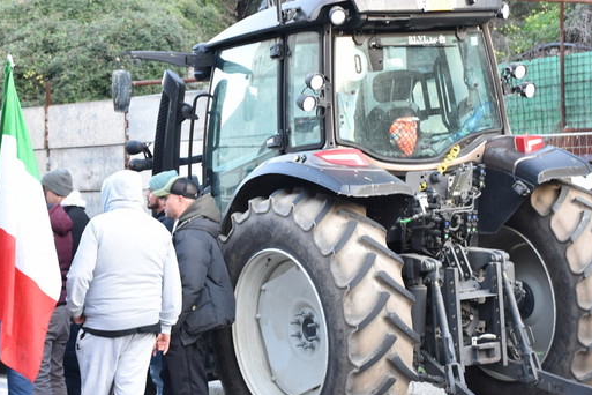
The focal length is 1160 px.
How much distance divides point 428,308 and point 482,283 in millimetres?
378

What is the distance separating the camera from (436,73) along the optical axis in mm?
7602

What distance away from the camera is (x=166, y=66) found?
2491cm

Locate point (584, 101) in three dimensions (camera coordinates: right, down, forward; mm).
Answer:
(3607, -1204, 14582)

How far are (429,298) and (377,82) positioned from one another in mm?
1417

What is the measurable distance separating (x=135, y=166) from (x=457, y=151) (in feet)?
9.36

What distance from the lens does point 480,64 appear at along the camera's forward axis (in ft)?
25.6

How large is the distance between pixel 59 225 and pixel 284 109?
1758 mm

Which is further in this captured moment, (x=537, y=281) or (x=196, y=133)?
(x=196, y=133)

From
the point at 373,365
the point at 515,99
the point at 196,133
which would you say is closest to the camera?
the point at 373,365

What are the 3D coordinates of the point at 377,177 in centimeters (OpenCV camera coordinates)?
(48, -12, 681)

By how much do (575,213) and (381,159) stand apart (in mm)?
1342

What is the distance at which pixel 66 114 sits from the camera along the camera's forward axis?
18383 millimetres

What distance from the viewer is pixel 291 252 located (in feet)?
23.0

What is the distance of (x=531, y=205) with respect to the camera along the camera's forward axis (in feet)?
24.8

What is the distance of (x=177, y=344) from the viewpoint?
7300 mm

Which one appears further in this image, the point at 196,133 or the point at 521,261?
the point at 196,133

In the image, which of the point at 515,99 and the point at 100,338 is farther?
the point at 515,99

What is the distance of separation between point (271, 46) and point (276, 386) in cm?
224

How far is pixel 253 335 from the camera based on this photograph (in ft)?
25.0

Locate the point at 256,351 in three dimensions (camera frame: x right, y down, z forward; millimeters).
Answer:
(-257, 1011, 7598)

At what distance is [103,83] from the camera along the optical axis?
26315mm

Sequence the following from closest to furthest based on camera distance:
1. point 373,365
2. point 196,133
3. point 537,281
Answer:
point 373,365
point 537,281
point 196,133
